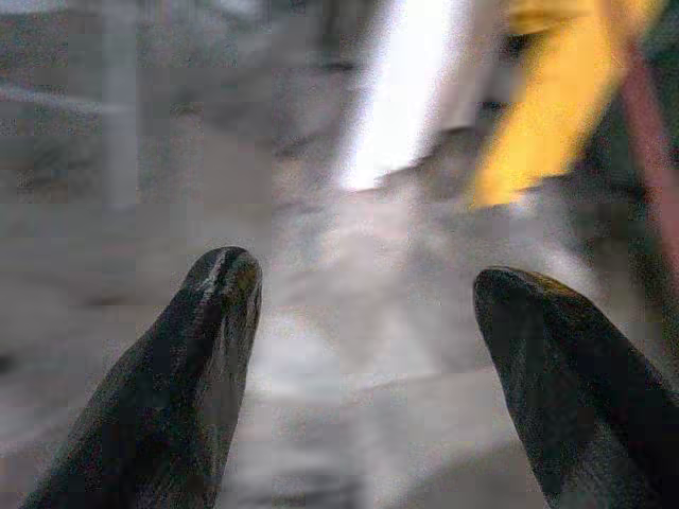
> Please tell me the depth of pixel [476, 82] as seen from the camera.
32.4 inches
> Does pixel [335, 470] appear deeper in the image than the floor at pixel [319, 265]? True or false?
false
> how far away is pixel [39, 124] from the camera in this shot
36.7 inches
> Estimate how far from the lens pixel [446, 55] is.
28.9 inches
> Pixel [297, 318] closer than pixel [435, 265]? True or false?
true
